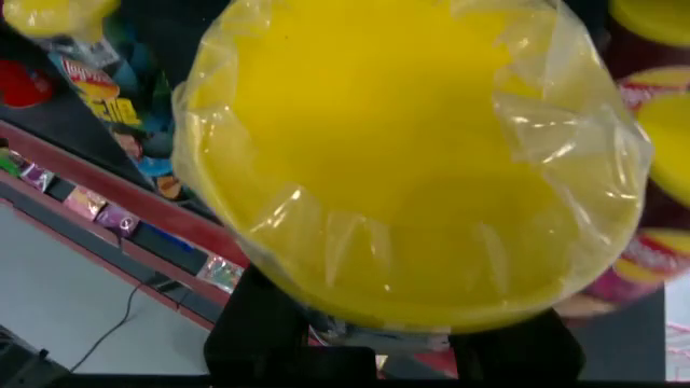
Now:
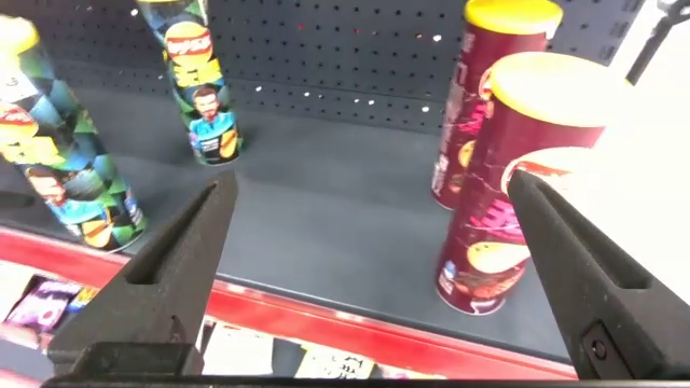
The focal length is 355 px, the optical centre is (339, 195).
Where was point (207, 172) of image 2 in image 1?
hidden
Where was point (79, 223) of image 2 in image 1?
[154, 177]
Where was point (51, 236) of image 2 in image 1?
[129, 176]
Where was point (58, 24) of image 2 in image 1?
out of view
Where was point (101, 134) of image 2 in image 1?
hidden
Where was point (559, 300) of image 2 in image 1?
on the gripper
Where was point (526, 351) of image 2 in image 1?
out of view
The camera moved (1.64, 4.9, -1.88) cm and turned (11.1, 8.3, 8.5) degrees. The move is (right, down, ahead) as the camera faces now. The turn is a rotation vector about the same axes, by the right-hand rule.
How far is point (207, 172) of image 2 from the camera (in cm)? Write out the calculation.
Match in image 1: hidden, so can't triangulate
Depth ≈ 45.1 cm
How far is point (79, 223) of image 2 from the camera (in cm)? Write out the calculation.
Match in image 1: (154, 177)
Lens distortion: small
Corrected for the turn = (154, 177) rotated by (-11.1, -8.3, -8.5) degrees = (83, 283)
Disparity in y = 283 - 223 = 60 px
Pixels from centre = 283 - 195 = 88 px
Depth = (focal length * move down - pixels from centre * move ahead) / disparity = (355 * 4.9 - 88 * (-1.88)) / 60 = (1739.5 - (-165.44)) / 60 = 1904.94 / 60 = 31.7 cm
